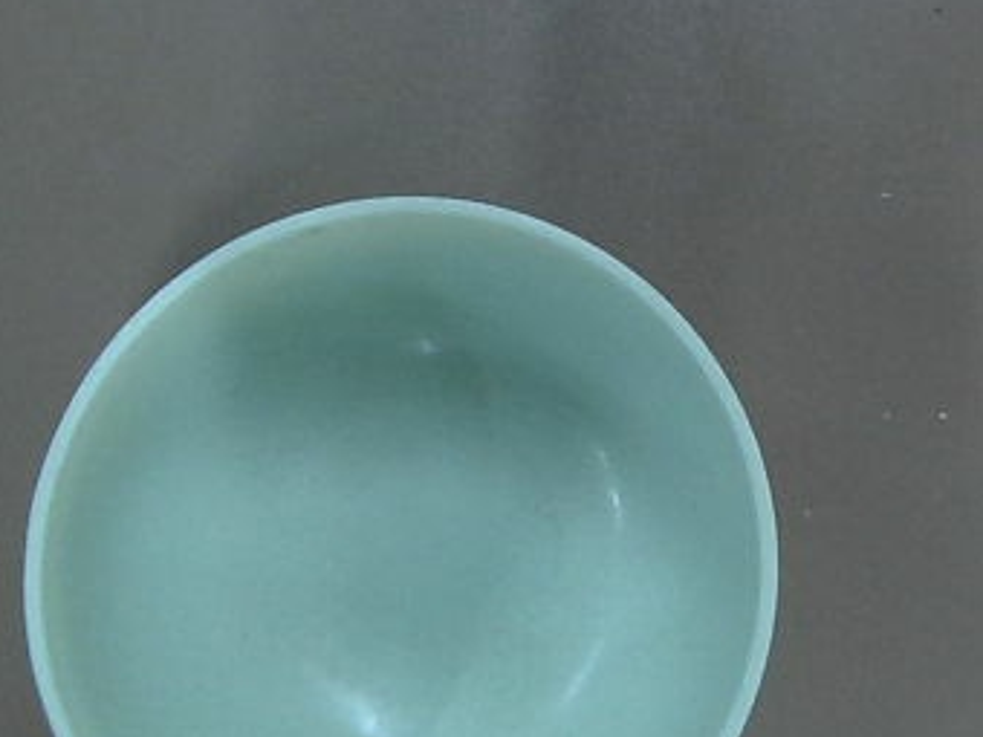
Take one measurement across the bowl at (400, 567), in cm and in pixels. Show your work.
Real size ~ 13.4 cm
Opposite edges: (27, 576), (776, 576)
Size in the image = 776 - 27 = 749 px
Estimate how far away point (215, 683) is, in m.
0.273
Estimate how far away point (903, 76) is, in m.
0.317
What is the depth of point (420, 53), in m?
0.311
